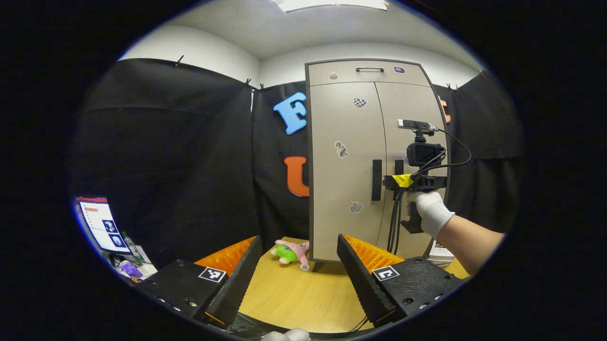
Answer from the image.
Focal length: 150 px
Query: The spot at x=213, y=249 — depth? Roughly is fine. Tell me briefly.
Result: Roughly 735 millimetres from the viewpoint.
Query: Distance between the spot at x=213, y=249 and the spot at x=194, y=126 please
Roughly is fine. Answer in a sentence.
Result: That's roughly 875 millimetres.
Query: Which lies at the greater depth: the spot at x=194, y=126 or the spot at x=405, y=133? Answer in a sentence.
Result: It's the spot at x=194, y=126.
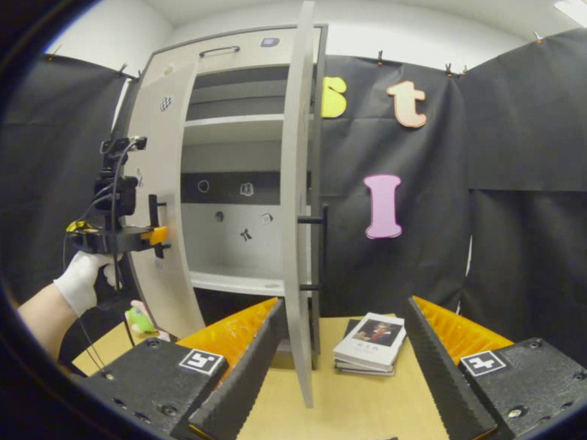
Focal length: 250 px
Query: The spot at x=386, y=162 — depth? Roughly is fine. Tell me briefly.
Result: Roughly 989 millimetres from the viewpoint.
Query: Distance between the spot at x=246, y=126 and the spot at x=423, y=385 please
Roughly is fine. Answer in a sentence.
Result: That's roughly 948 millimetres.
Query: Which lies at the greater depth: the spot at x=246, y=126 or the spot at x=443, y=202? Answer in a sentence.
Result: It's the spot at x=443, y=202.
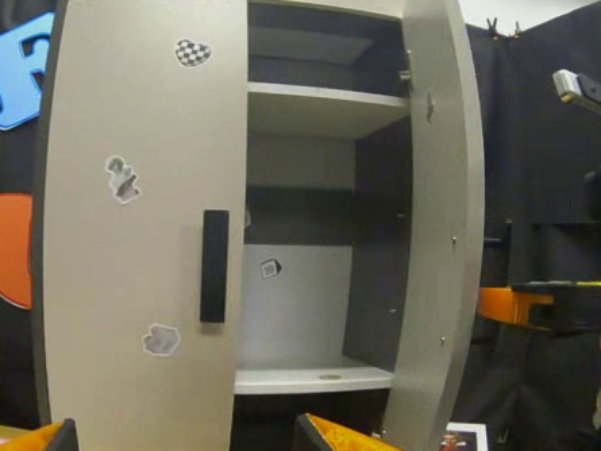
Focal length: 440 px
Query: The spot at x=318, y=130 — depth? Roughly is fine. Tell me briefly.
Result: Roughly 585 millimetres from the viewpoint.
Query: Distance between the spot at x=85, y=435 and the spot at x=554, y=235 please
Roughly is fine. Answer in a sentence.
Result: That's roughly 898 millimetres.
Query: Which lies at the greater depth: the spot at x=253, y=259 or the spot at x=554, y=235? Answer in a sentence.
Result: It's the spot at x=554, y=235.
